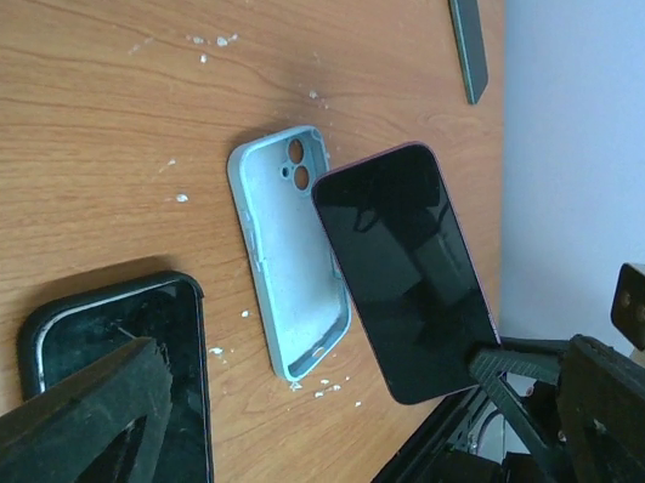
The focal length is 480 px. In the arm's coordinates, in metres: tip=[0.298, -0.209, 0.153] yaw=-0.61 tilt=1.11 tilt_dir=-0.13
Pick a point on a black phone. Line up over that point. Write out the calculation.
Black phone: pixel (81, 328)
Spot straight below the gripper: (11, 290)
Offset right in the image ≈ 0.019 m
Offset up in the image ≈ -0.016 m
Image right, in the arm's axes = (cos(yaw), sin(yaw)) = (cos(-0.61), sin(-0.61)) = (0.820, -0.573)
Image up, in the arm's axes = (-sin(yaw), cos(yaw)) = (0.573, 0.820)
Move = offset right × image right + offset up × image up = 0.019 × (0.820, -0.573) + (-0.016) × (0.573, 0.820) = (0.006, -0.024) m
Goal = tip + move = (0.298, -0.209) + (0.006, -0.024) = (0.304, -0.233) m
Length of the move = √(0.006² + (-0.024)²) = 0.025 m
Lined up before the move (within 0.02 m)? 0.025 ≥ 0.02, so no
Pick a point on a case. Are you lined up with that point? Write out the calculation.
Case: pixel (300, 285)
Spot straight below the gripper: (11, 290)
Offset right in the image ≈ 0.163 m
Offset up in the image ≈ -0.026 m
Image right, in the arm's axes = (cos(yaw), sin(yaw)) = (cos(-0.61), sin(-0.61)) = (0.820, -0.573)
Image up, in the arm's axes = (-sin(yaw), cos(yaw)) = (0.573, 0.820)
Move = offset right × image right + offset up × image up = 0.163 × (0.820, -0.573) + (-0.026) × (0.573, 0.820) = (0.119, -0.115) m
Goal = tip + move = (0.298, -0.209) + (0.119, -0.115) = (0.417, -0.324) m
Length of the move = √(0.119² + (-0.115)²) = 0.165 m
Lined up (within 0.02 m)? 0.165 ≥ 0.02, so no
